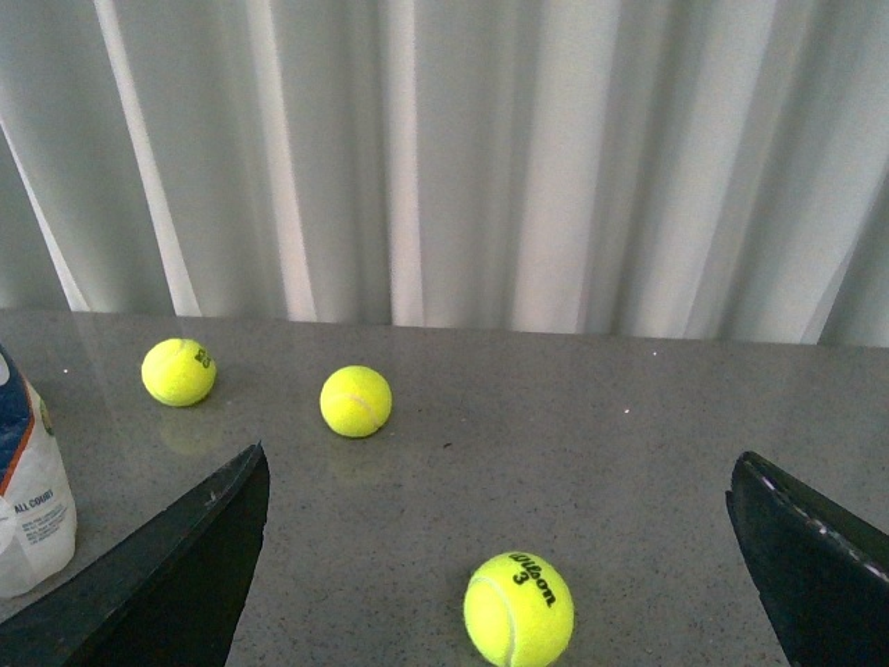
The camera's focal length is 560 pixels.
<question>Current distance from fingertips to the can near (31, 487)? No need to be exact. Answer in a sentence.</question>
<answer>The can near (31, 487) is located 15 inches from the end effector's fingertips.</answer>
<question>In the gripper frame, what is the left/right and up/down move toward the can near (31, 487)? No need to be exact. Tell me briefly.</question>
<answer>Shift 11 inches to the left and 8 inches down.</answer>
